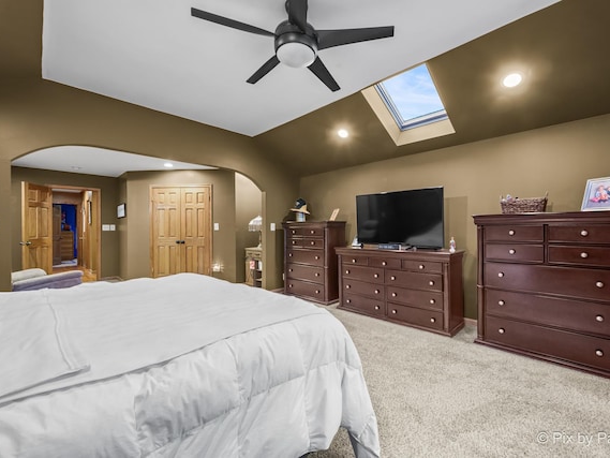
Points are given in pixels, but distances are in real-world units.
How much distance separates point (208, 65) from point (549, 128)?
3419mm

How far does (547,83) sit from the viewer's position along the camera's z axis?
249 centimetres

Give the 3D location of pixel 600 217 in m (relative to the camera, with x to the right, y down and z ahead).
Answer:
(2.31, -0.09, 2.17)

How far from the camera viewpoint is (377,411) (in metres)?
1.85

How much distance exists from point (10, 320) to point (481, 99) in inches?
153

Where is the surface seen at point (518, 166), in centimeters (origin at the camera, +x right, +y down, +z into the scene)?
(233, -68, 308)

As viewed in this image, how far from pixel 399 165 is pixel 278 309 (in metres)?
3.25

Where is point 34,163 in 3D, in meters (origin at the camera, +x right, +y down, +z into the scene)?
(-5.03, -1.22, 5.71)

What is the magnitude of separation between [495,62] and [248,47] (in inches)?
83.8

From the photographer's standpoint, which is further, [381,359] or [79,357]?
[381,359]

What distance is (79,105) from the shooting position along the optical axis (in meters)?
3.16

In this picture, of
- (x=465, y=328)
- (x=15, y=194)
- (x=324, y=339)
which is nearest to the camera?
(x=324, y=339)

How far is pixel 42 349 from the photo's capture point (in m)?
1.07

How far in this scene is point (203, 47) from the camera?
8.06 feet

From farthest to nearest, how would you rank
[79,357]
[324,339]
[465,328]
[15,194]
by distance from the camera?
1. [15,194]
2. [465,328]
3. [324,339]
4. [79,357]

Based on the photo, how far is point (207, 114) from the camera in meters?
3.78

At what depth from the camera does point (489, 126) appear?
3.12 m

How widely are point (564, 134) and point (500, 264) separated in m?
1.46

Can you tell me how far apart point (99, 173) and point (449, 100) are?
698cm

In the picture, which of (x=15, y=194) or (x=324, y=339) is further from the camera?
(x=15, y=194)

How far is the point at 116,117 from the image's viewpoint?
133 inches

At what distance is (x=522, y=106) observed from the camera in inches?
110
